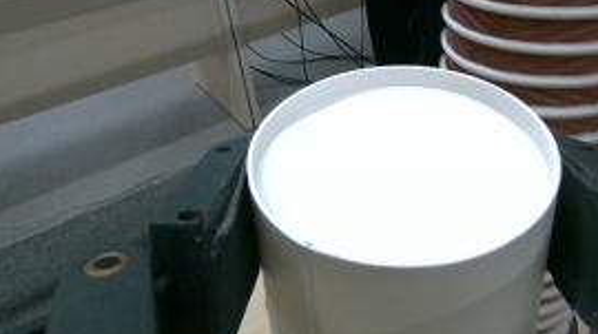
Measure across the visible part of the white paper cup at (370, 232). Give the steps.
True size ≈ 4.8 cm
Edge pixels: (258, 232), (548, 232)
Size in the image = 548 - 258 = 290 px
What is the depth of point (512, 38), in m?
0.186
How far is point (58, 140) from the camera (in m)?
1.774
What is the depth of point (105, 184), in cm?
154.9
